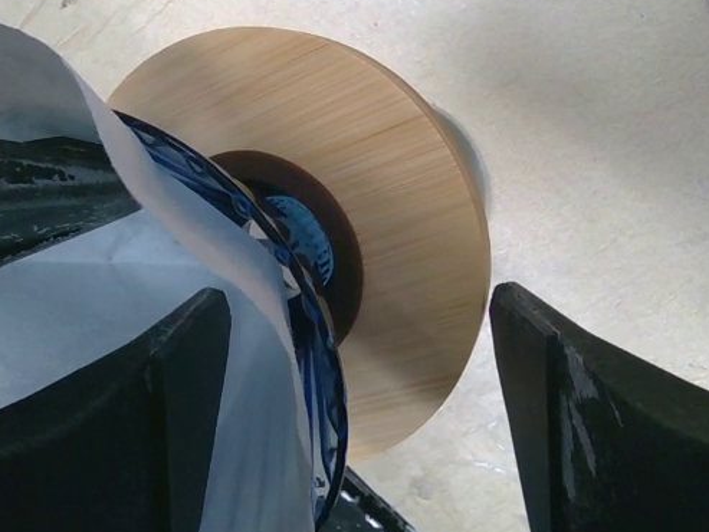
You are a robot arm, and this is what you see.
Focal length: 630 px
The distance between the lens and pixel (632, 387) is 9 centimetres.
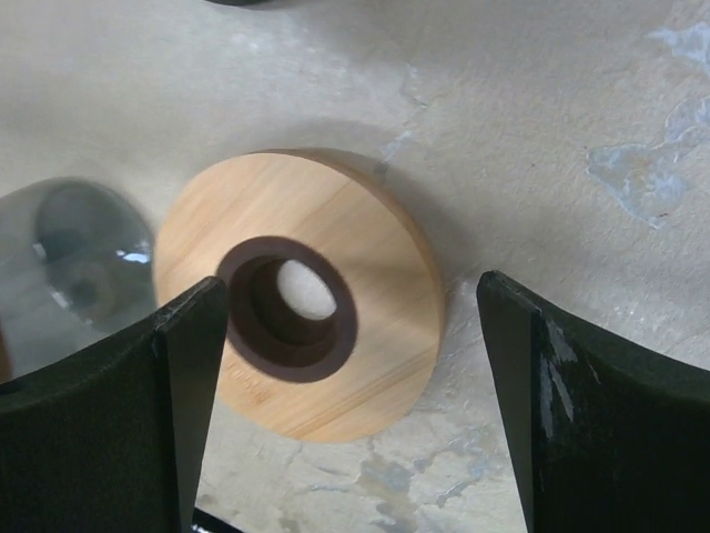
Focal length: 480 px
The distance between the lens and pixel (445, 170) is 17 centimetres.
